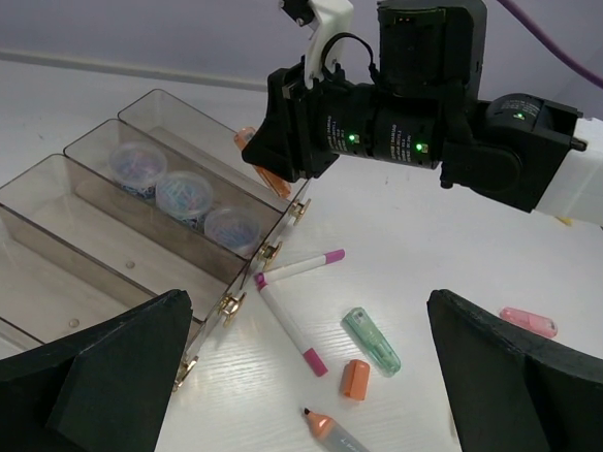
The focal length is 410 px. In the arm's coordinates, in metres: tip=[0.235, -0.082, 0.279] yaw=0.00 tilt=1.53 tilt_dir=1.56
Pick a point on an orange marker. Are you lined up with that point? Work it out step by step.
Orange marker: at (338, 441)
Spot straight below the gripper: (221, 444)
Offset right in the picture ≈ 0.109 m
Offset up in the picture ≈ 0.009 m
Picture right, in the arm's axes = (cos(yaw), sin(yaw)) = (cos(0.00), sin(0.00)) = (1.000, 0.000)
Picture up, in the arm's axes = (-sin(yaw), cos(yaw)) = (0.000, 1.000)
Move = offset right × picture right + offset up × picture up = 0.109 × (1.000, 0.000) + 0.009 × (0.000, 1.000) = (0.109, 0.009) m
Target = tip + move = (0.235, -0.082) + (0.109, 0.009) = (0.344, -0.073) m
Length of the move = √(0.109² + 0.009²) = 0.109 m
Lined up (within 0.02 m)? 0.109 ≥ 0.02, so no
